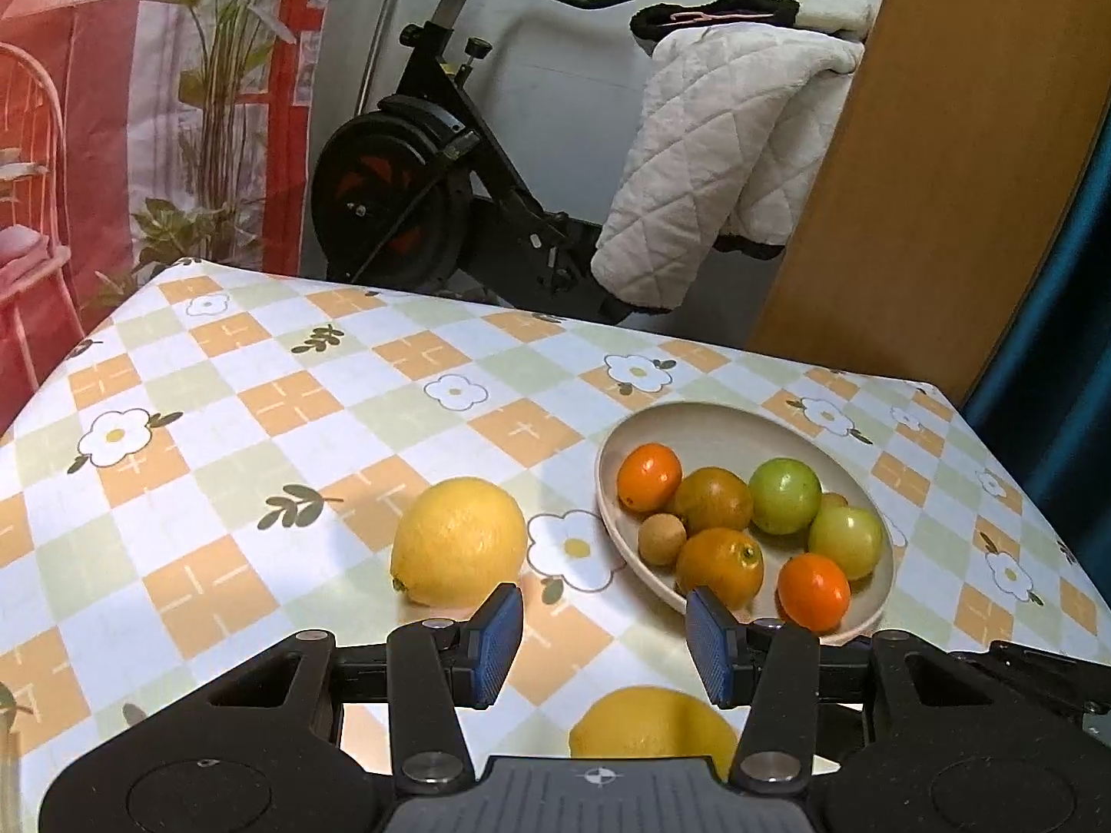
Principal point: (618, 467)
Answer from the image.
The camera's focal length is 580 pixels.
Give three numbers, x, y, z, in centimetres: the position of the yellow lemon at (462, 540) relative to the camera, with axes x right, y down, z forward. (-5.7, 3.2, 23.2)
